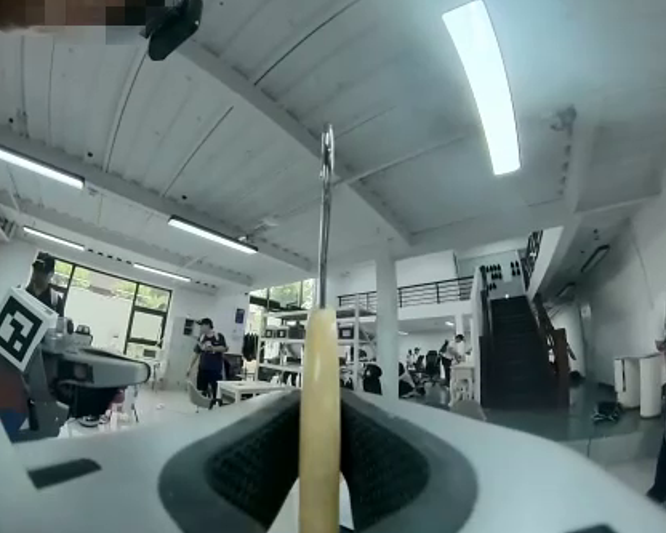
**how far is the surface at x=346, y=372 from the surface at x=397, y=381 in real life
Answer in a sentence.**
In the real scene, the surface at x=397, y=381 and the surface at x=346, y=372 are separated by 0.73 meters, point to point.

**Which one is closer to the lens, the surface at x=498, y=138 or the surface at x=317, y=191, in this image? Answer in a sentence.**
Of the surface at x=498, y=138 and the surface at x=317, y=191, the shallower in depth is the surface at x=498, y=138.

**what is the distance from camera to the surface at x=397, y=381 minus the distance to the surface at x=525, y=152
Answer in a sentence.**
Relative to the camera, the surface at x=397, y=381 is deeper than the surface at x=525, y=152 by 1.21 meters.

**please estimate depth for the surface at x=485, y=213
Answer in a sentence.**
In this image, the depth of the surface at x=485, y=213 is roughly 2.65 meters.

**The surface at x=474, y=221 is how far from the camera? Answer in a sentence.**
Seen from the camera, the surface at x=474, y=221 lies at a depth of 2.77 meters.

